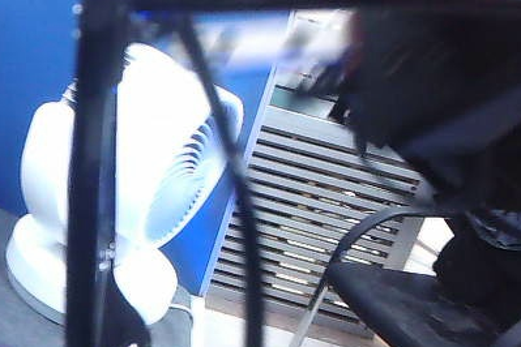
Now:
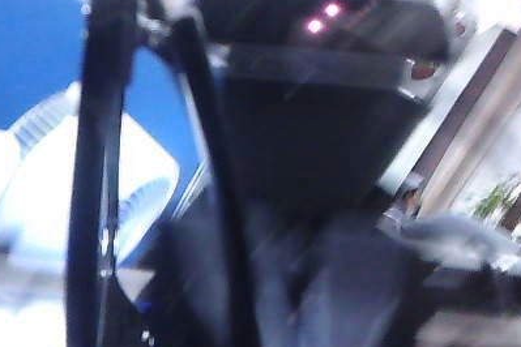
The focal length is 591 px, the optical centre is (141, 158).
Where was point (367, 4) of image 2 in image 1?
moved
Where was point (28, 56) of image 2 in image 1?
[69, 21]
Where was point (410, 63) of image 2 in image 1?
moved
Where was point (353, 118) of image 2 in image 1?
moved
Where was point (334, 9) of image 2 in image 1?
moved
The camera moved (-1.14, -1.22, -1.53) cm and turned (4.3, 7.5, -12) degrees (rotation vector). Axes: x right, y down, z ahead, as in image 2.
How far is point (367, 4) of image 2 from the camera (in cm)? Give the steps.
Same point in image 1: it moved, so can't triangulate
Depth ~ 15.0 cm
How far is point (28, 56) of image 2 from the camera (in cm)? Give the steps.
Same point in image 1: (69, 21)
Lens distortion: small
Corrected for the turn = (69, 21) rotated by (-4.3, -7.5, 12) degrees = (17, 44)
Parallax in y = 44 - 56 = -12 px
Pixels from centre = 44 - 158 = -114 px
Depth = (focal length * move down - pixels from centre * move ahead) / parallax = (591 * (-1.22) - (-114) * (-1.53)) / (-12) = (-721.02 - 174.42) / (-12) = -895.44 / (-12) = 74.6 cm
